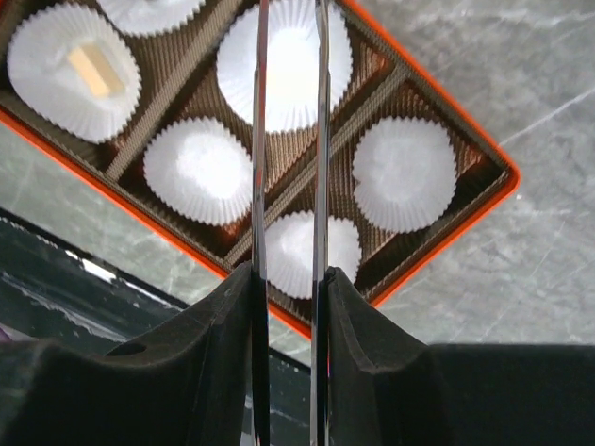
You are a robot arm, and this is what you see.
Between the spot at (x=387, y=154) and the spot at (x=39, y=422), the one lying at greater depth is the spot at (x=387, y=154).
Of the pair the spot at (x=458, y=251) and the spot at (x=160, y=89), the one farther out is the spot at (x=458, y=251).
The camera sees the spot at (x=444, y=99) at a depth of 24.7 cm.
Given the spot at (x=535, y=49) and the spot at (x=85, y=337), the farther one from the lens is the spot at (x=85, y=337).
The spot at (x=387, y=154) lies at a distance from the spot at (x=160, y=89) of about 17.0 cm.
